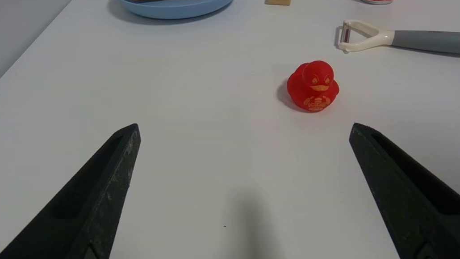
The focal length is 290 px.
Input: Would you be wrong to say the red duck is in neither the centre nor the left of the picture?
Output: no
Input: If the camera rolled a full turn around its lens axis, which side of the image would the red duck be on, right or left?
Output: right
